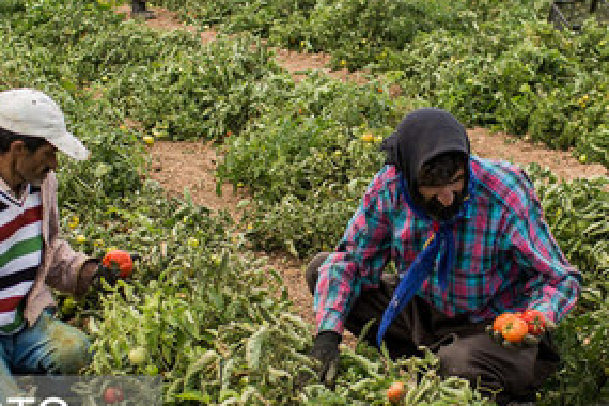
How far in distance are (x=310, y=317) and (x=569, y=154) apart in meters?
3.48

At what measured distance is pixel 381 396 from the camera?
11.1 feet

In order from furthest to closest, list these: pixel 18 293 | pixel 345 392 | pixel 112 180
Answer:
pixel 112 180
pixel 18 293
pixel 345 392

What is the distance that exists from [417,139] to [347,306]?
2.54ft

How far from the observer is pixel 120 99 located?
8.75m

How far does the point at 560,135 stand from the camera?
7978 millimetres

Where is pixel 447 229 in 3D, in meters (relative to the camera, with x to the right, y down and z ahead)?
(0.55, 0.10, 3.92)

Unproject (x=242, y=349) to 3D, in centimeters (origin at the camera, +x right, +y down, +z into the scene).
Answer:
(-21, 51, 361)

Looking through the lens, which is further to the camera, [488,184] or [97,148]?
[97,148]

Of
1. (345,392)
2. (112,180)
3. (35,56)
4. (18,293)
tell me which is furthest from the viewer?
(35,56)

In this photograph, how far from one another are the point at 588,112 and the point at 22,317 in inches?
204

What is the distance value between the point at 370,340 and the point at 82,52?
636 cm

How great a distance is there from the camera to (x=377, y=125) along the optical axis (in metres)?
7.15

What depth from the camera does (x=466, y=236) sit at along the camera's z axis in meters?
3.93

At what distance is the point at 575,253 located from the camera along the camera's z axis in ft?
16.2

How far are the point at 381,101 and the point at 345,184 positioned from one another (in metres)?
1.21

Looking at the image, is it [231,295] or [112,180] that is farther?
[112,180]

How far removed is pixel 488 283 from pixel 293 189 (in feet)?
8.34

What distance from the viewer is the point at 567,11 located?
34.5ft

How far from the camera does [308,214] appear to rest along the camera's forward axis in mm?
6035

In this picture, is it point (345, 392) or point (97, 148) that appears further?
point (97, 148)

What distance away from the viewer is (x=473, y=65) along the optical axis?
8.87m

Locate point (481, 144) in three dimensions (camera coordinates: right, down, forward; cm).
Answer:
(141, -47, 809)
